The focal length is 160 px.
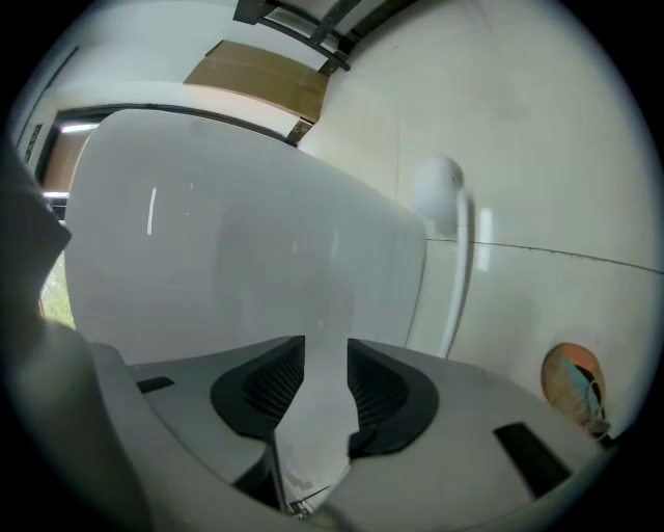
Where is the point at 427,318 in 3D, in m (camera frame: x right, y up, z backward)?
(0.236, -0.137, -0.327)

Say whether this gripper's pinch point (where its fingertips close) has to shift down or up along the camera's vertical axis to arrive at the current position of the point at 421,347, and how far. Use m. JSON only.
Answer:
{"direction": "down", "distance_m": 0.158}

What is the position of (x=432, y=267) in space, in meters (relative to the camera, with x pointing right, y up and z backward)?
(0.246, -0.015, -0.336)

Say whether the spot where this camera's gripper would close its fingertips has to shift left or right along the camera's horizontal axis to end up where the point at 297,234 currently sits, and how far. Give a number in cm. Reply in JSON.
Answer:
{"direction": "left", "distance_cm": 3.6}

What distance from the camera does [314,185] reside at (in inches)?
8.28

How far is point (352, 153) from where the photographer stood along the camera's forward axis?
0.623 meters

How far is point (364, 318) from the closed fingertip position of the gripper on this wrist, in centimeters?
19.3

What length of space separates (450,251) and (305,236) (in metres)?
0.322

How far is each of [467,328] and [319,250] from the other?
0.347 meters

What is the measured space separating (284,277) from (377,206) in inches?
7.74

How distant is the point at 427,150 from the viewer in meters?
0.350

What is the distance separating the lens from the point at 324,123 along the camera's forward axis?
2.960 ft

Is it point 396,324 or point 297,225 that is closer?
point 297,225

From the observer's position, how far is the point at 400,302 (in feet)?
1.051

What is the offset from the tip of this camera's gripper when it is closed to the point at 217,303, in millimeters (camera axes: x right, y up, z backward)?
(-132, 0, -62)

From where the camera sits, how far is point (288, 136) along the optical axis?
1.210m

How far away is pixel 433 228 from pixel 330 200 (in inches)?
10.91

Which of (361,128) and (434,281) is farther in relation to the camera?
(361,128)

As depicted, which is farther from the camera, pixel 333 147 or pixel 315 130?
pixel 315 130

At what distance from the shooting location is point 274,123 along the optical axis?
40.44 inches

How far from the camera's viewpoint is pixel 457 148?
0.282m

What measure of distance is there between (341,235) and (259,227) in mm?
119

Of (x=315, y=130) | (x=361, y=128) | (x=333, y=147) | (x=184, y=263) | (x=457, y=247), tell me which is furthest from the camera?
(x=315, y=130)

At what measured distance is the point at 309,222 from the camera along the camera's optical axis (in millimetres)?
213

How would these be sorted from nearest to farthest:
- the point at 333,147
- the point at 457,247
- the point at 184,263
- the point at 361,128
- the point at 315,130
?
the point at 184,263 → the point at 457,247 → the point at 361,128 → the point at 333,147 → the point at 315,130

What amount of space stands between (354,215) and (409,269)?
180 mm

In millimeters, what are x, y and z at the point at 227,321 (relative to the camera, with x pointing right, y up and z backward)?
(-131, -78, -176)
